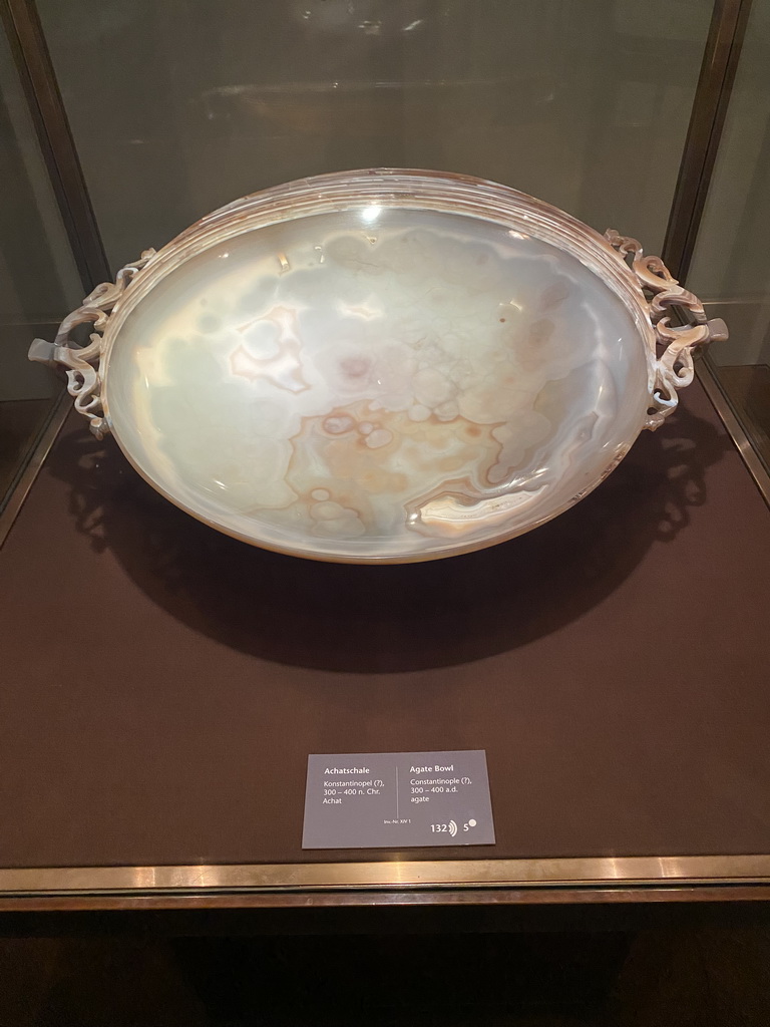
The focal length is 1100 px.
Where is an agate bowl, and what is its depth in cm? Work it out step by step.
Pixel: (384, 364)
Edge pixels: (35, 358), (723, 333)
Size in pixels = √((723 − 35)² + (358 − 333)²) = 688 px
Actual size ≈ 76.7 cm
Distance from the camera = focal length × actual size ÷ size in pixels = 1100 × 76.7 ÷ 688 = 122.6 cm
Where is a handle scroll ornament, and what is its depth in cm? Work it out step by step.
Pixel: (665, 331)
Edge pixels: (638, 241), (675, 407)
Size in pixels = √((675 − 638)² + (407 − 241)²) = 170 px
Actual size ≈ 17.9 cm
Distance from the camera = focal length × actual size ÷ size in pixels = 1100 × 17.9 ÷ 170 = 115.8 cm
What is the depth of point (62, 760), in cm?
102.1
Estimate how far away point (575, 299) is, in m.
1.26
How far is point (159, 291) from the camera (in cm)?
126.8
